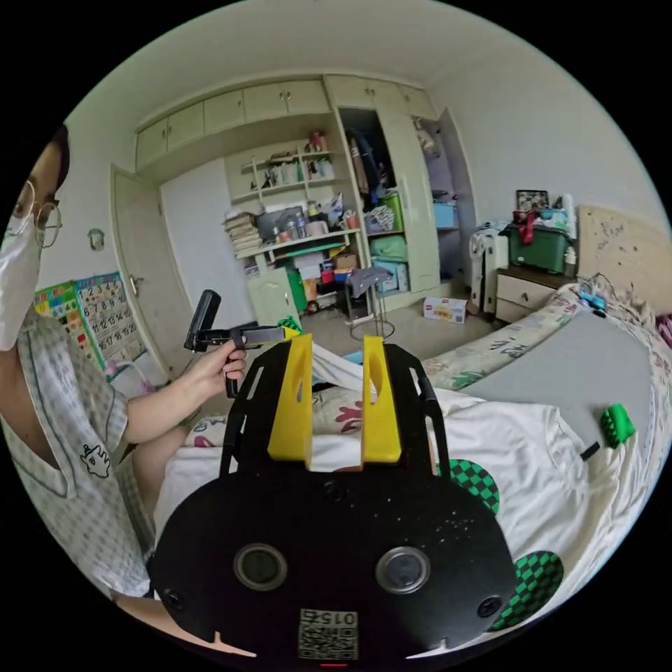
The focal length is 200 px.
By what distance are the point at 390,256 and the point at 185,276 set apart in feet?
9.538

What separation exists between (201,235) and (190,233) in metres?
0.194

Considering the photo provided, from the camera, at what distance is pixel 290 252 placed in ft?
6.864

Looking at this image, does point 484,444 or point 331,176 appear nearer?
point 484,444

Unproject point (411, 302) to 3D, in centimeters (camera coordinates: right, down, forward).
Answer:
(108.8, -53.6, 252.9)

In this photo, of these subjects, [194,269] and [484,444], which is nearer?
[484,444]

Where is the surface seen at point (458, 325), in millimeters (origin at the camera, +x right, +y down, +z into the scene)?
(1339, -166, 1847)

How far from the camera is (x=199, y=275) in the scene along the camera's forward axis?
2.405 metres

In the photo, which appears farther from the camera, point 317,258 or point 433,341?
point 317,258

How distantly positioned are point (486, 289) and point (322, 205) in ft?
7.574

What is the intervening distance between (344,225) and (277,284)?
1056 mm

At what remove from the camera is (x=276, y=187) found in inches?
81.57

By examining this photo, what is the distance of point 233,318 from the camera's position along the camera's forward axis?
2.741m

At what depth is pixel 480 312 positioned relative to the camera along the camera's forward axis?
1.920 m

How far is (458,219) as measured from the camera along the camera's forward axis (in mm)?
2148

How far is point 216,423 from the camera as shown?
444mm

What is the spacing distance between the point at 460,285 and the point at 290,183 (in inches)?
112.93

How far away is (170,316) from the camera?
2019mm

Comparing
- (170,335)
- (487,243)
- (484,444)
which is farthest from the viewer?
(170,335)

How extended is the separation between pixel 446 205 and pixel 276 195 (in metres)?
2.347

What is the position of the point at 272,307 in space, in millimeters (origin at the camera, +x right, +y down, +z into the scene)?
(-694, -394, 2219)

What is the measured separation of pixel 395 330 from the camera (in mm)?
2048

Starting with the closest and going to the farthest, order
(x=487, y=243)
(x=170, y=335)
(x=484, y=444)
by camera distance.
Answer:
1. (x=484, y=444)
2. (x=487, y=243)
3. (x=170, y=335)
